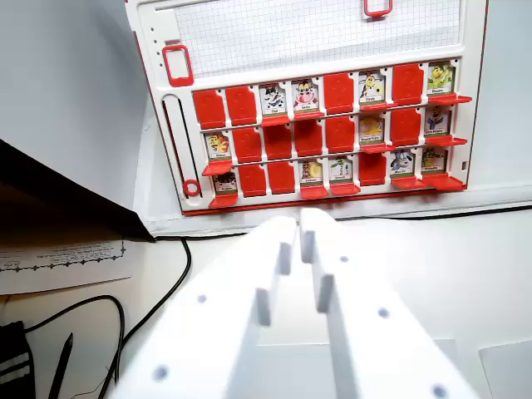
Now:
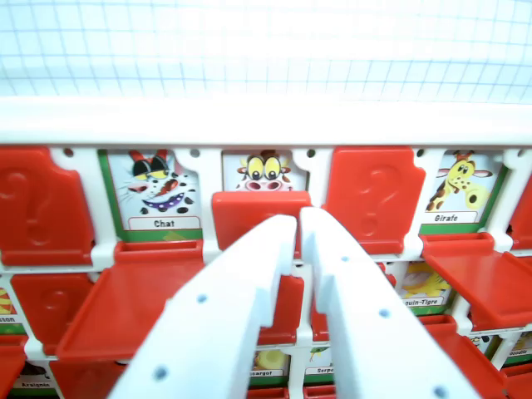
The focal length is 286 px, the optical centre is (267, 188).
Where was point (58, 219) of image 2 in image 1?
[248, 107]
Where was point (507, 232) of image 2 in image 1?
[393, 100]
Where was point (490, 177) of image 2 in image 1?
[381, 81]
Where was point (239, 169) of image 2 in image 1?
[296, 88]
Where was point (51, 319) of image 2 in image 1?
[242, 146]
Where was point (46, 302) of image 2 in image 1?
[241, 139]
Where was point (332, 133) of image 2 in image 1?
[322, 70]
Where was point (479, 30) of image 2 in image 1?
[358, 35]
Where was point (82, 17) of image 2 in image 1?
[258, 51]
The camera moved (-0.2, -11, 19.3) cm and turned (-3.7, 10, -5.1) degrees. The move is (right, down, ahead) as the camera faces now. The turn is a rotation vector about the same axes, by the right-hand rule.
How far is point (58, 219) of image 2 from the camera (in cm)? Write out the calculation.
In image 1: (248, 107)
Lens distortion: small
Without the rotation = (248, 107) rotated by (3.7, -10, 5.1) degrees = (204, 81)
Parallax in x = 204 − 58 = 146 px
Pixels from centre = 204 − 267 = -63 px
Depth = (focal length × move right − pixels from centre × move ahead) ÷ parallax = (286 × (-0.2) − (-63) × 19.3) ÷ 146 = (-57.2 − (-1215.9)) ÷ 146 = 1158.7 ÷ 146 = 7.9 cm
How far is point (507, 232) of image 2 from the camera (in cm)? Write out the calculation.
In image 1: (393, 100)
Lens distortion: small
Without the rotation = (393, 100) rotated by (3.7, -10, 5.1) degrees = (347, 94)
Parallax in x = 347 − 507 = -160 px
Pixels from centre = 347 − 267 = 80 px
Depth = (focal length × move right − pixels from centre × move ahead) ÷ parallax = (286 × (-0.2) − 80 × 19.3) ÷ (-160) = (-57.2 − 1544) ÷ (-160) = -1601.2 ÷ (-160) = 10.0 cm
